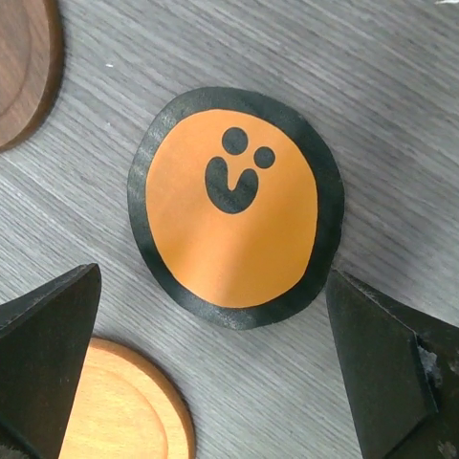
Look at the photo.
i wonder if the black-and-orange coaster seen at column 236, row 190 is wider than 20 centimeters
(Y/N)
N

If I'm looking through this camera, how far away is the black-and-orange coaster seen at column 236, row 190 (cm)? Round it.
15 centimeters

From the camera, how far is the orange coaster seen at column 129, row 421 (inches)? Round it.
7 inches

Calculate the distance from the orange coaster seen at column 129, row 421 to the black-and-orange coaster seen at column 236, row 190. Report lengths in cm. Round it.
11 centimeters

